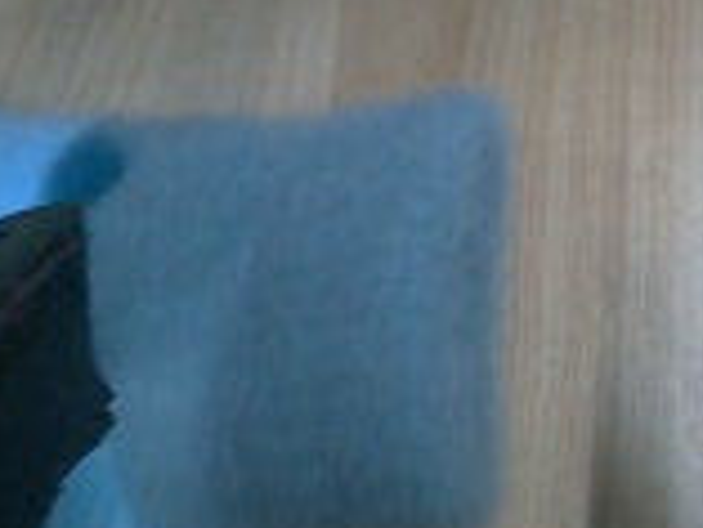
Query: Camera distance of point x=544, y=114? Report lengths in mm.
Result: Roughly 159mm from the viewpoint.
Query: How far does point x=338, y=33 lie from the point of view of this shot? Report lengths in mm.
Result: The depth is 174mm.
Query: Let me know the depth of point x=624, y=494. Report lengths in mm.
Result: 131mm from the camera.
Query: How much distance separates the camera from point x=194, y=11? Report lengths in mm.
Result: Looks like 183mm.
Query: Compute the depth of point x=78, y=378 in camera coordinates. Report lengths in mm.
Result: Somewhere near 93mm.
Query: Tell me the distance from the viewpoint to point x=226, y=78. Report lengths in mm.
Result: 174mm.
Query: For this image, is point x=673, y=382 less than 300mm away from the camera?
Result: Yes.
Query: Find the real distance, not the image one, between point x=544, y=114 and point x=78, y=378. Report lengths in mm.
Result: My estimate is 94mm.
